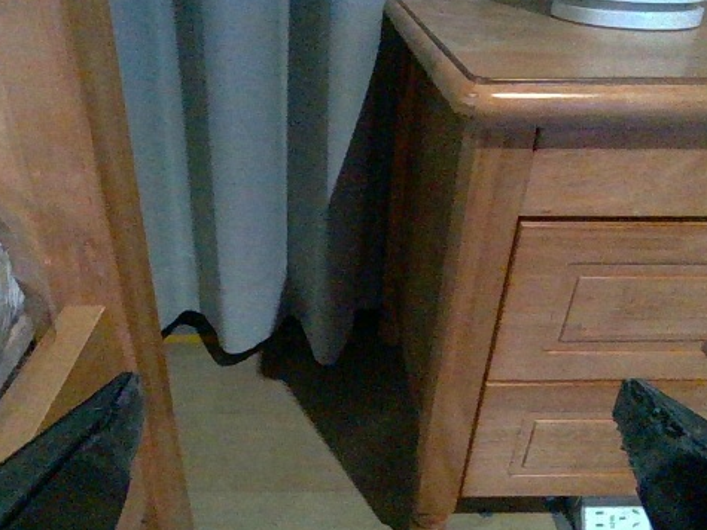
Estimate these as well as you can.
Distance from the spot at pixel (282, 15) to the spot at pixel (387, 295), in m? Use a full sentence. A string stretched from the spot at pixel (387, 295) to the spot at pixel (282, 15) would measure 0.376 metres.
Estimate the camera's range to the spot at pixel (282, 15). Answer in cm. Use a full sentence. The range from the camera to the spot at pixel (282, 15) is 67.8 centimetres.
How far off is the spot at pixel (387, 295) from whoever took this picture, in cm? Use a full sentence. Measured from the camera, the spot at pixel (387, 295) is 81.4 centimetres away.
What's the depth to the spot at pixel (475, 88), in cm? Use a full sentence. The camera sees the spot at pixel (475, 88) at a depth of 35.3 centimetres.
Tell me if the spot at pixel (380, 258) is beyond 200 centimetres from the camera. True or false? False
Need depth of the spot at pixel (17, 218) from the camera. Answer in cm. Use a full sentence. The spot at pixel (17, 218) appears at a camera distance of 30.0 centimetres.
